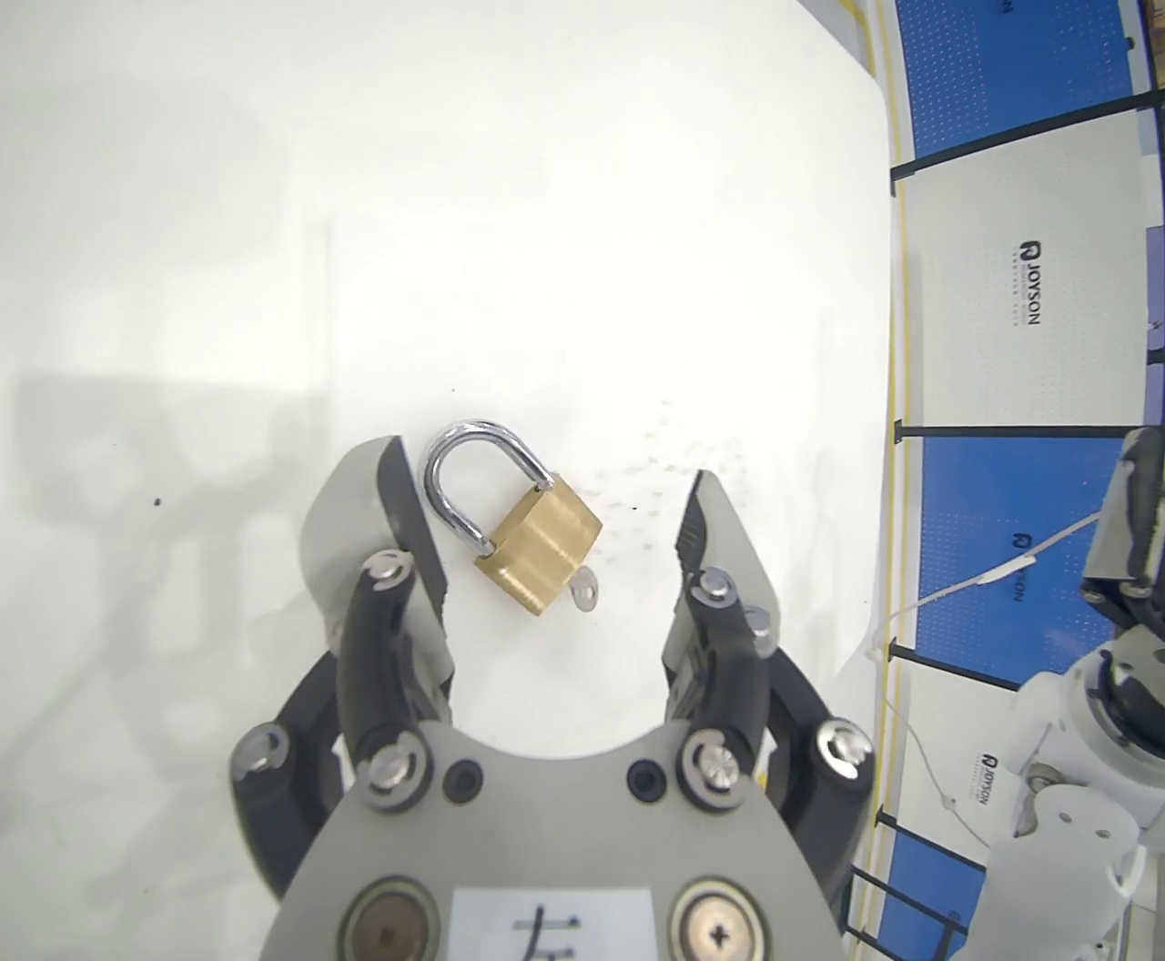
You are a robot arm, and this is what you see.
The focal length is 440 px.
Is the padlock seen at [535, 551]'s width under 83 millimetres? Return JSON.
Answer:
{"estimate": true}
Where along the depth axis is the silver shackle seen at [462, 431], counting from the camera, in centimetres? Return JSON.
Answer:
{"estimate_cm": 14.8}
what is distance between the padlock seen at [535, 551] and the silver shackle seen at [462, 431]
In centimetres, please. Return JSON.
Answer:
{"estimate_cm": 5.2}
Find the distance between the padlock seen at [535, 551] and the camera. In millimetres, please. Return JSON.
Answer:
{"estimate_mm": 163}
